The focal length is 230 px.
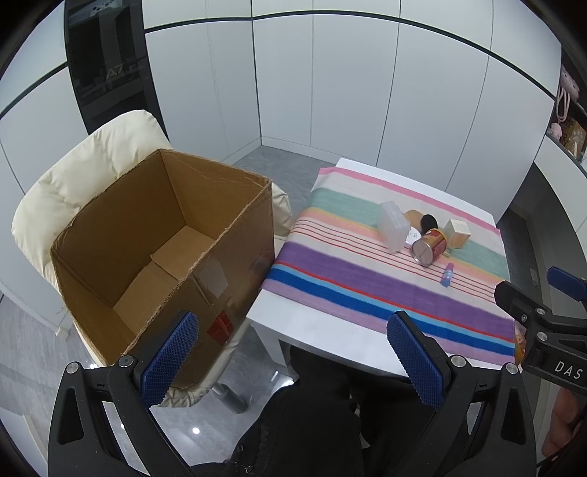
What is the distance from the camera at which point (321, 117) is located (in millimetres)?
1237

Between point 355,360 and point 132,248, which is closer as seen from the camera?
point 355,360

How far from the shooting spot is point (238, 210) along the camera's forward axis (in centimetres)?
37.8

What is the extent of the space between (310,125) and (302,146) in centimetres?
19.0

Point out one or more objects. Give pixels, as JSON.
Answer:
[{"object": "cream padded chair", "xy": [73, 184]}]

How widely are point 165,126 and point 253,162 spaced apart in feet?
2.331

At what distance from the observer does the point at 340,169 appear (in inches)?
23.76

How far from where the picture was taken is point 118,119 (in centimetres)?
40.1

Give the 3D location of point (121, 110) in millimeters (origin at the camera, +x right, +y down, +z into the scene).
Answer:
(-746, -599, 630)

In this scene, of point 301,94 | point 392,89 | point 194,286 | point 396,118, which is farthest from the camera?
point 301,94

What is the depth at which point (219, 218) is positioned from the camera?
430 mm

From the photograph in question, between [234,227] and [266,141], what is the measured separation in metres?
1.596

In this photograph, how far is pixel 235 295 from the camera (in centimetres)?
32.5

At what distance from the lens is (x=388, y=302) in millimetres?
357

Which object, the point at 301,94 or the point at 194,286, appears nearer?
the point at 194,286

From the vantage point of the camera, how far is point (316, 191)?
1.791 feet

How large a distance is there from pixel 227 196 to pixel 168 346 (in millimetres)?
321

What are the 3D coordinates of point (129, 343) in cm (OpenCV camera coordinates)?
(-28.4, 16.7, 29.2)
